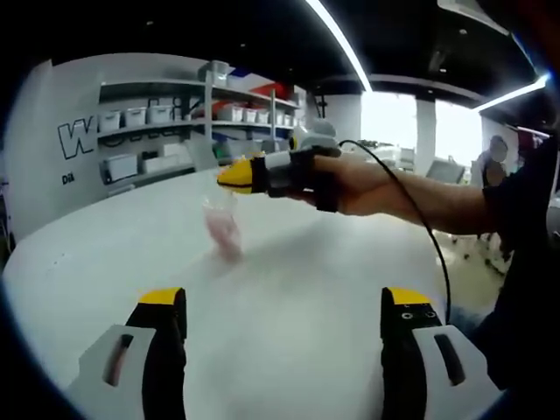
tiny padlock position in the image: not in this picture
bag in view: yes
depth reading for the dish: not in view
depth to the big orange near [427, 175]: can't see any big orange
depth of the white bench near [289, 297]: 18.7 cm
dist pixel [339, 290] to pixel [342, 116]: 561.9 cm
